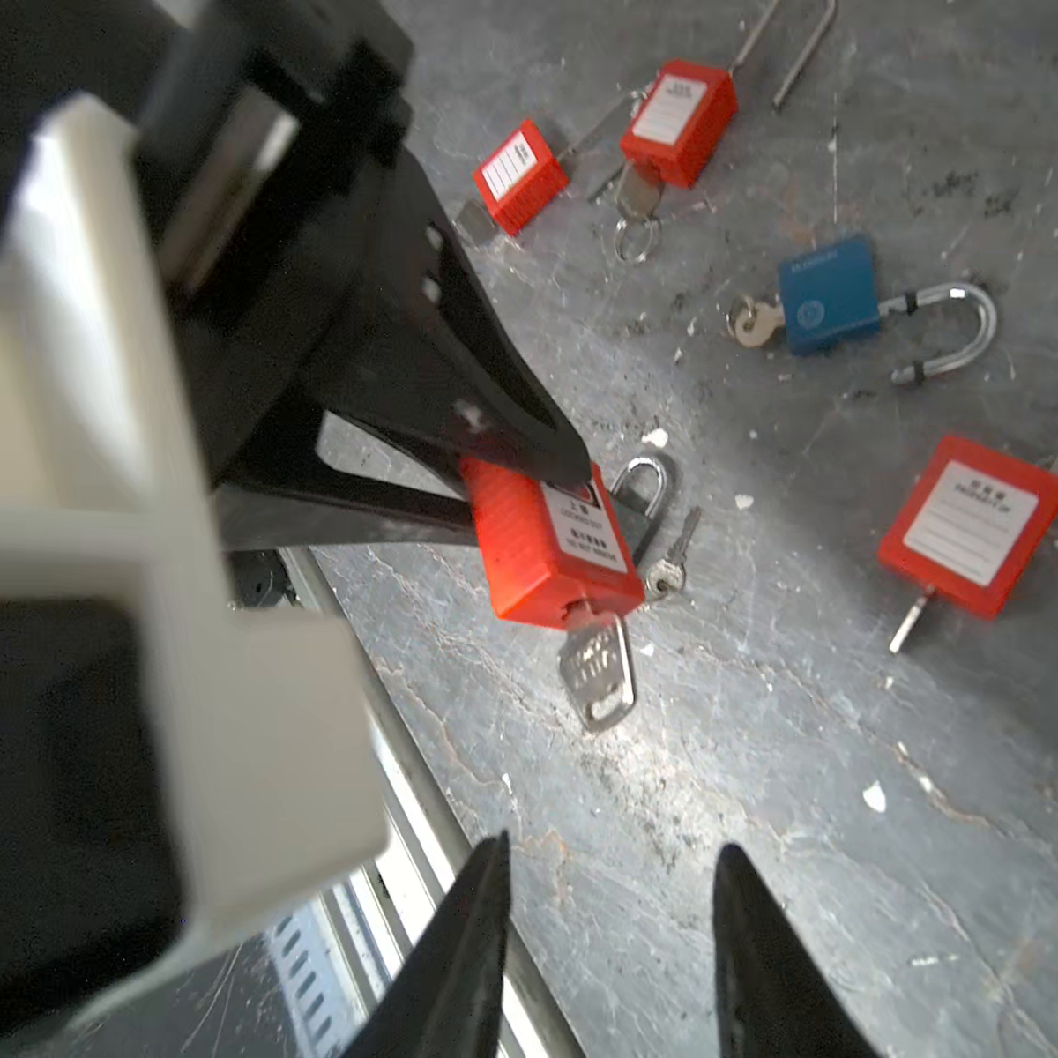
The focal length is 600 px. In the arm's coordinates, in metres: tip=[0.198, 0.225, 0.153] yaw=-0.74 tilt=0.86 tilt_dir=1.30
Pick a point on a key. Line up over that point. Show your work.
Key: pixel (600, 674)
Going straight down, the gripper lands at: (789, 777)
Error right in the picture ≈ -0.079 m
Error up in the picture ≈ 0.038 m
Picture right, in the arm's axes = (cos(yaw), sin(yaw)) = (cos(-0.74), sin(-0.74)) = (0.738, -0.674)
Picture up, in the arm's axes = (-sin(yaw), cos(yaw)) = (0.674, 0.738)
Move = error right × picture right + error up × picture up = -0.079 × (0.738, -0.674) + 0.038 × (0.674, 0.738) = (-0.033, 0.081) m
New position = tip + move = (0.198, 0.225) + (-0.033, 0.081) = (0.165, 0.306) m
Distance to move = √((-0.033)² + 0.081²) = 0.087 m
Lined up to begin with (within 0.02 m)? 0.087 ≥ 0.02, so no
